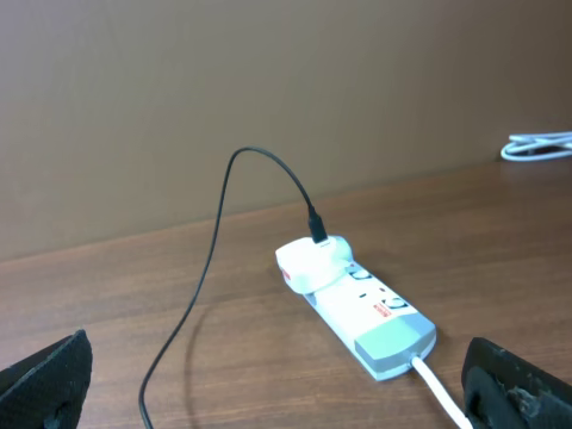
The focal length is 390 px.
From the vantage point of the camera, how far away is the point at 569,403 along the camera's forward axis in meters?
0.064

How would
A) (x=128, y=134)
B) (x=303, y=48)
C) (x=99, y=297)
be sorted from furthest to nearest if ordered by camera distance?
(x=128, y=134) > (x=303, y=48) > (x=99, y=297)

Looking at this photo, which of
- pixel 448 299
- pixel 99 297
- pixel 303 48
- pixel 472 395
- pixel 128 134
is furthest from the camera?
pixel 128 134

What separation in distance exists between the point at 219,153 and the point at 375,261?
0.304 meters

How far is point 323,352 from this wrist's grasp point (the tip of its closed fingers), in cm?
25.8

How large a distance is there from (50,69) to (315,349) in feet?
1.743

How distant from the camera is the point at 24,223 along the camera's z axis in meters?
0.655

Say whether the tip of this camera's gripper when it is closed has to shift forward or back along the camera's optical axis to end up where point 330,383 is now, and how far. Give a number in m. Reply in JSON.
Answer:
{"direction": "forward", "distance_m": 0.211}

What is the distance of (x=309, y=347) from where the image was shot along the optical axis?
34.6 centimetres

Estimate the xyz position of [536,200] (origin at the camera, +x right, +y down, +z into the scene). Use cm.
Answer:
(30.8, -1.7, 47.9)

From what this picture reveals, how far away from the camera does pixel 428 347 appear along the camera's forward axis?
0.304 m

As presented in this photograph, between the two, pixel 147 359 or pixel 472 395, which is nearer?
pixel 472 395

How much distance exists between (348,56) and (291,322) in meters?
0.379

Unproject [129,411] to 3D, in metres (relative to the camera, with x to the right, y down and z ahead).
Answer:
(-0.133, 0.167, 0.322)

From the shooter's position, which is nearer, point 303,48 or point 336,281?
point 336,281

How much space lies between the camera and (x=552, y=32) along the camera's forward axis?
0.537 meters

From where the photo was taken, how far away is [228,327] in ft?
1.287

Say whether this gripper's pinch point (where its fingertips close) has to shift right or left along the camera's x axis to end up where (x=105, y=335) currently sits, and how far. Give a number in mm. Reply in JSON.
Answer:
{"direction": "left", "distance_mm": 199}

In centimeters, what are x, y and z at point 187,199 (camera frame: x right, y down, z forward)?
(-16.4, -2.5, 63.9)

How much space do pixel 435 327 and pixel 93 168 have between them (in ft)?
1.804

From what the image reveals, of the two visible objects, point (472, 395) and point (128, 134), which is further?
point (128, 134)

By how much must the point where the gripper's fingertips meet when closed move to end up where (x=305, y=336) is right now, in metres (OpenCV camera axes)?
(0.020, 0.078, 0.262)

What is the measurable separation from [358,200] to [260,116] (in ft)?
0.639

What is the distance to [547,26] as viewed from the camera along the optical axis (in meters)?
0.534

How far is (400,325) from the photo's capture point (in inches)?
12.22

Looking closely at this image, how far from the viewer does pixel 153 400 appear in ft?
1.074

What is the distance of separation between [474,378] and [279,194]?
0.556 metres
